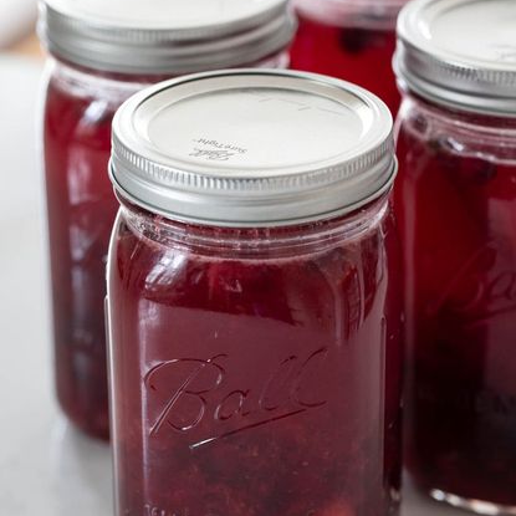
Operator: Tell me how far it is between the silver metal lid at (253, 147) and the spot at pixel (185, 65).
Robot: 0.089 m
Operator: What distance separates the spot at pixel (509, 450) from the spot at pixel (335, 90)?
Robot: 0.153 m
Operator: Give the depth of the spot at pixel (509, 450) relative to the camera.
Robot: 0.866 m
Operator: Need depth of the spot at pixel (435, 239) from the camera.
Robot: 0.853 m
Operator: depth of the spot at pixel (335, 90)
Robot: 0.812 m
Operator: what depth is the silver metal lid at (253, 147) at
Robot: 0.773 m
Operator: What's the depth of the spot at pixel (185, 65) in this frame?
Robot: 0.851 m
